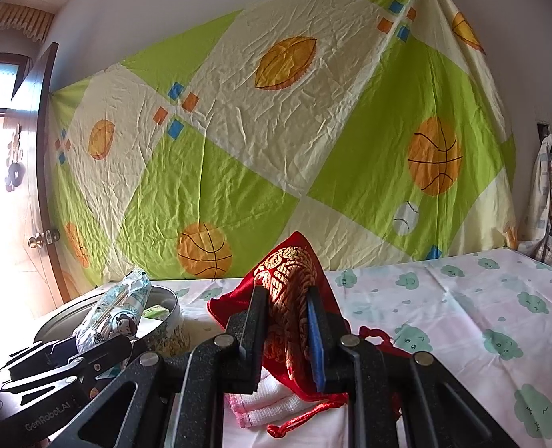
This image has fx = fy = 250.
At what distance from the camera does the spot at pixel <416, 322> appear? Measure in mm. 264 mm
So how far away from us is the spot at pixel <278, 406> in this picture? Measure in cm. 17.2 cm
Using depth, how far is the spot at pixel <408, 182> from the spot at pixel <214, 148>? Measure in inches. 16.1 in
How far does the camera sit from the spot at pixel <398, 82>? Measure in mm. 394 mm
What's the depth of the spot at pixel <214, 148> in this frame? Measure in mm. 495 mm
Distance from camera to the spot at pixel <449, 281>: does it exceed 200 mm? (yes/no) yes
